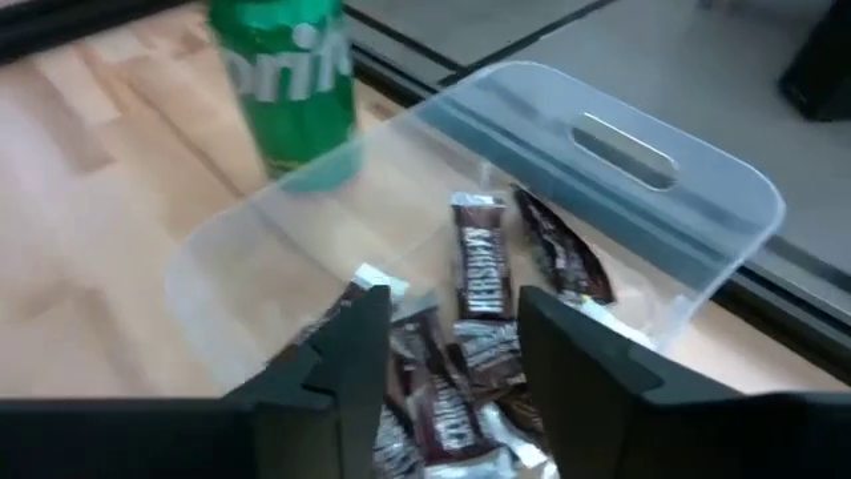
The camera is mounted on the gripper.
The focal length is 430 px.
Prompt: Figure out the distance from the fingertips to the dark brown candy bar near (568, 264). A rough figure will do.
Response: The gap between the jaw tips and the dark brown candy bar near (568, 264) is about 5 in.

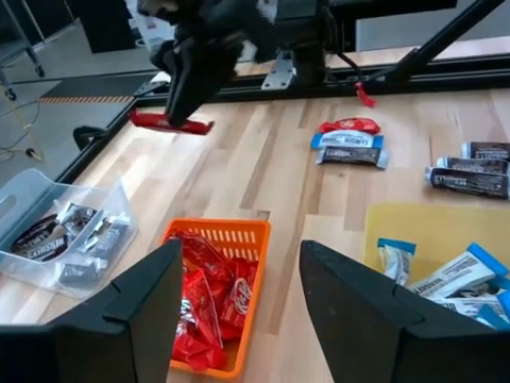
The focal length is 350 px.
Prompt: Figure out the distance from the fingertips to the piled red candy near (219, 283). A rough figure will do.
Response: The gap between the jaw tips and the piled red candy near (219, 283) is about 10 in.

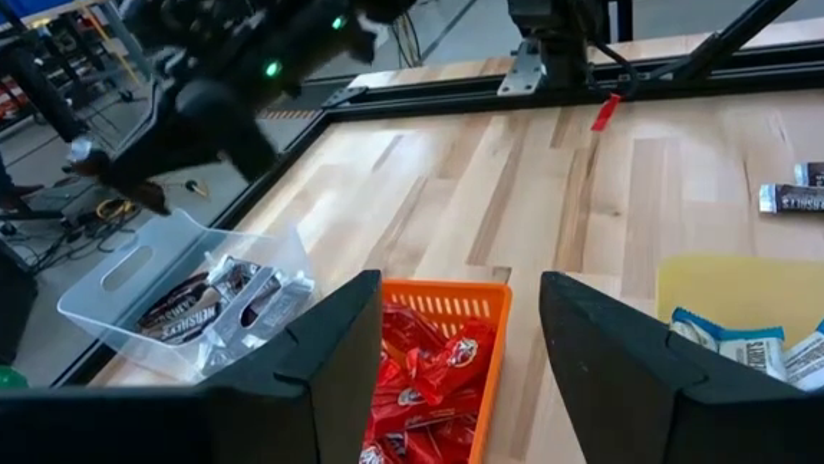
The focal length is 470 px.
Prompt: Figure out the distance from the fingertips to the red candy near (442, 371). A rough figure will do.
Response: The gap between the jaw tips and the red candy near (442, 371) is about 7 in.

